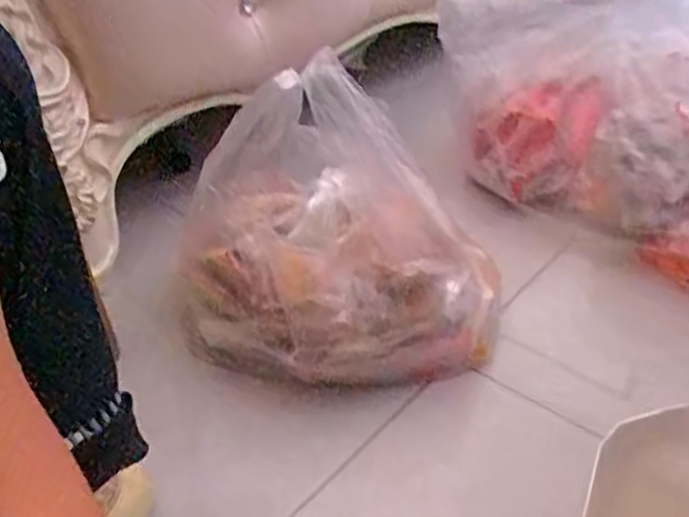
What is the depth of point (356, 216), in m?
0.540
